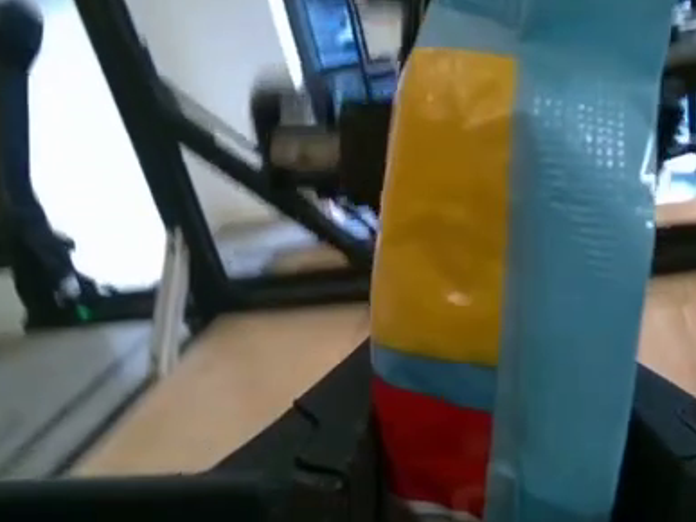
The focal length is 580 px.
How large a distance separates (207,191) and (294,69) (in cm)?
291.6

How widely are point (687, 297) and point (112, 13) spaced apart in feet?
1.896

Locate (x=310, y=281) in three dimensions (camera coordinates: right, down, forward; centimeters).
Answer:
(-4.0, 2.3, 66.4)

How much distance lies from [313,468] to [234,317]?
0.629 metres

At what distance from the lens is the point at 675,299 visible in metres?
0.466

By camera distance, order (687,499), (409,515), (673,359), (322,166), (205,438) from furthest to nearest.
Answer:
(205,438), (673,359), (322,166), (409,515), (687,499)

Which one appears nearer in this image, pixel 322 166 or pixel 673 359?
pixel 322 166

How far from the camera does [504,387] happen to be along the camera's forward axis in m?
0.070

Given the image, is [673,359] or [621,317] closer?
[621,317]

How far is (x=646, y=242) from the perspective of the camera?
64 mm

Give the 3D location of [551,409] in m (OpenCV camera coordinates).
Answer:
(0.024, 0.018, 0.067)

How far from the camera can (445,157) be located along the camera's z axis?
6.9 centimetres

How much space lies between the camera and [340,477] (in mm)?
61

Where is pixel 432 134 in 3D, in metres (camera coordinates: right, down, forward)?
(0.010, -0.015, 0.069)

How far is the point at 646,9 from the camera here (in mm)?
64

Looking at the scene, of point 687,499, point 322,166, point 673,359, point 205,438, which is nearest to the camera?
point 687,499

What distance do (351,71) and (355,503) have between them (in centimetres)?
345.4

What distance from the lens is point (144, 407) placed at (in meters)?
0.550

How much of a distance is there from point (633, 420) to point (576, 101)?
39mm

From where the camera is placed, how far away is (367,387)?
0.080m

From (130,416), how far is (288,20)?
313.5 cm

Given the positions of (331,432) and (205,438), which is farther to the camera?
(205,438)

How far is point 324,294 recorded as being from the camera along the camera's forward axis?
633 mm
